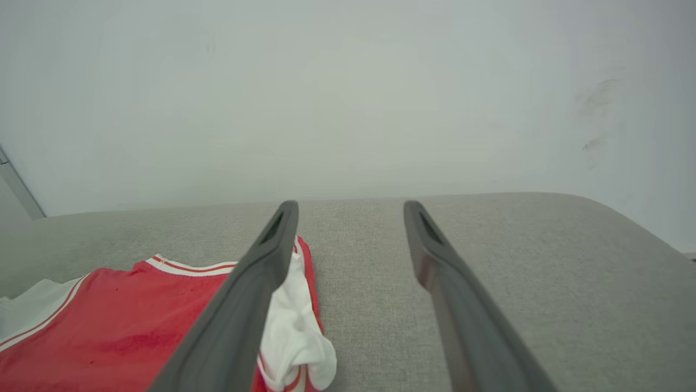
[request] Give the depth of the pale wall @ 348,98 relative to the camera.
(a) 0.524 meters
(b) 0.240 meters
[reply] (a)
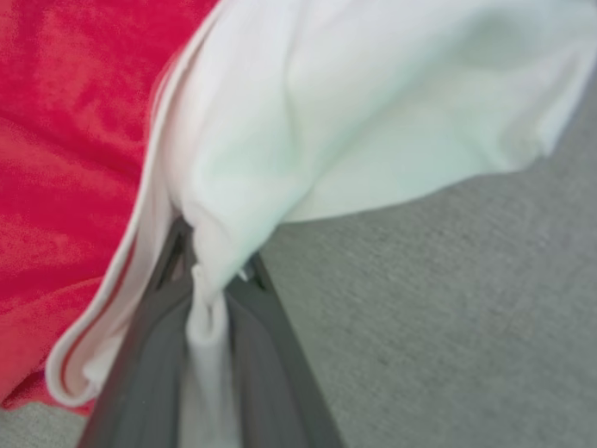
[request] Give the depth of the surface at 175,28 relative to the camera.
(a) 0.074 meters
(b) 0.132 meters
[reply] (b)
